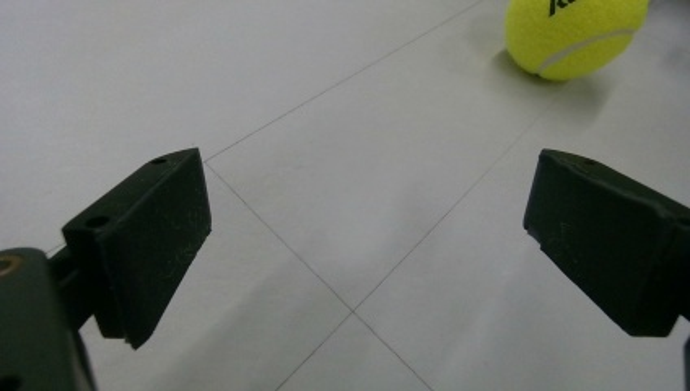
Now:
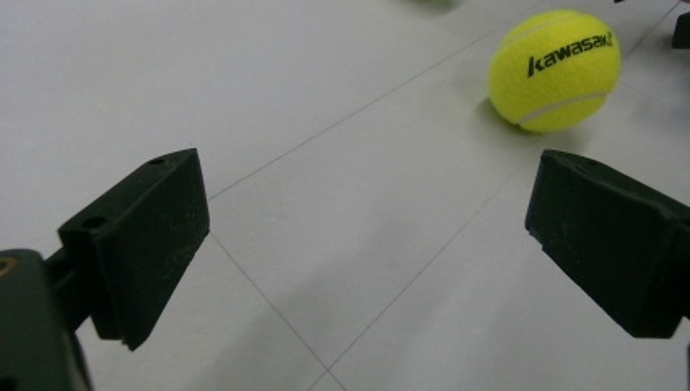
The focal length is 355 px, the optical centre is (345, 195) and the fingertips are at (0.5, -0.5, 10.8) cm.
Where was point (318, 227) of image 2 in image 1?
[334, 176]
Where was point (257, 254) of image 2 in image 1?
[274, 202]
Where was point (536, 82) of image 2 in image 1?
[558, 20]
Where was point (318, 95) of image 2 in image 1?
[327, 52]
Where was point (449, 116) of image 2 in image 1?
[465, 67]
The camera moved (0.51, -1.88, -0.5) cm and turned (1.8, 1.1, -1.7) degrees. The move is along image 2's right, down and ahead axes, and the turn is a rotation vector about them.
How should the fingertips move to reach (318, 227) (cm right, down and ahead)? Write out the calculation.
Same point in image 1: (334, 176)
Lens distortion: small
With the camera's turn undone = (334, 176) rotated by (-1.8, -1.1, 1.7) degrees = (328, 187)
Parallax in y = 187 - 227 = -40 px
Pixels from centre = 187 - 195 = -8 px
Depth = (focal length × move down - pixels from centre × move ahead) / parallax = (355 × (-1.88) - (-8) × (-0.5)) / (-40) = (-667.4 - 4) / (-40) = -671.4 / (-40) = 16.8 cm
Right of the camera = (x - centre x) × depth / focal length = (318 - 345) × 16.8 / 355 = -1.3 cm
Down from the camera = (y - centre y) × depth / focal length = (227 - 195) × 16.8 / 355 = 1.5 cm
Offset = (right, down, depth) - fingertips = (-1.3, 1.5, 16.8) - (0.5, -0.5, 10.8) = (-1.8, 2.0, 6.0) cm
If I closed now, would that point be between the fingertips? no
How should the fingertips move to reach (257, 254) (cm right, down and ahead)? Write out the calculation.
Same point in image 1: (274, 202)
Lens distortion: small
With the camera's turn undone = (274, 202) rotated by (-1.8, -1.1, 1.7) degrees = (266, 211)
Parallax in y = 211 - 254 = -43 px
Pixels from centre = 211 - 195 = 16 px
Depth = (focal length × move down - pixels from centre × move ahead) / parallax = (355 × (-1.88) - 16 × (-0.5)) / (-43) = (-667.4 - (-8)) / (-43) = -659.4 / (-43) = 15.3 cm
Right of the camera = (x - centre x) × depth / focal length = (257 - 345) × 15.3 / 355 = -3.8 cm
Down from the camera = (y - centre y) × depth / focal length = (254 - 195) × 15.3 / 355 = 2.5 cm
Offset = (right, down, depth) - fingertips = (-3.8, 2.5, 15.3) - (0.5, -0.5, 10.8) = (-4.3, 3.0, 4.5) cm
If I closed now, would that point be between the fingertips? no
